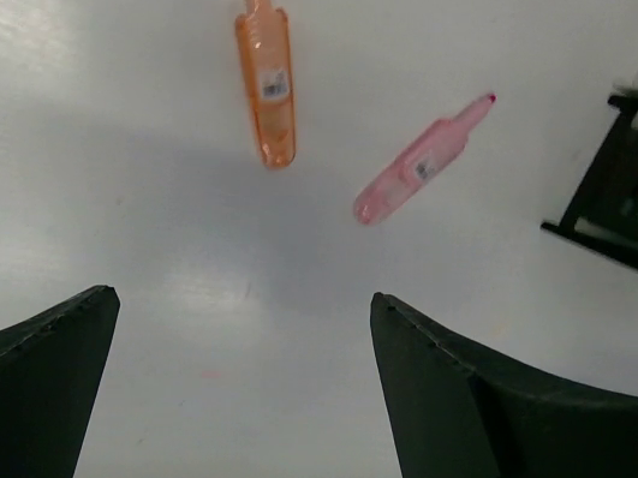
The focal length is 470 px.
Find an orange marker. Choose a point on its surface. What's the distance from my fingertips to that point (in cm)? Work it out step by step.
Where the fingertips would meet: pixel (240, 300), depth ≈ 14.9 cm
Orange marker: pixel (263, 27), depth ≈ 24.2 cm
Forward = object depth − fingertip depth = 24.2 − 14.9 = 9.3 cm
Right of the fingertips ≈ 0.8 cm
Down from the fingertips ≈ -13.1 cm
Total distance = √(forward² + right² + down²) = √(9.3² + 0.8² + (-13.1)²) = 16.1 cm
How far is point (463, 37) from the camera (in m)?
0.287
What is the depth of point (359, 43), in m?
0.270
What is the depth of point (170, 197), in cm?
27.3
